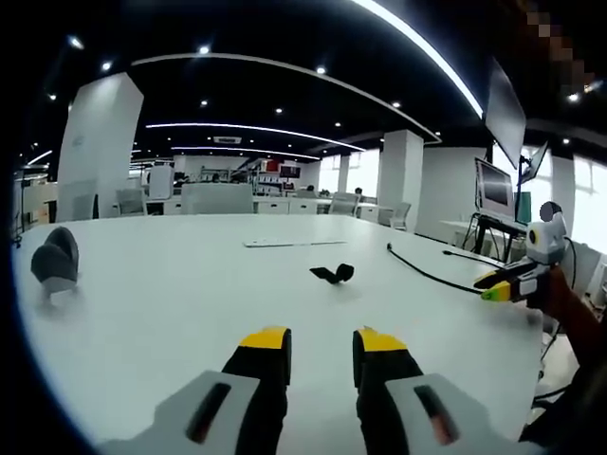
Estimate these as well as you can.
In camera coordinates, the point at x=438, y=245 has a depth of 26.3 inches.
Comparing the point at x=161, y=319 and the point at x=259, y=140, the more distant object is the point at x=259, y=140.
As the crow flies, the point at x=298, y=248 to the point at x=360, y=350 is 16.8 inches.
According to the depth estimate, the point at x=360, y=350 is 3.3 inches from the camera.
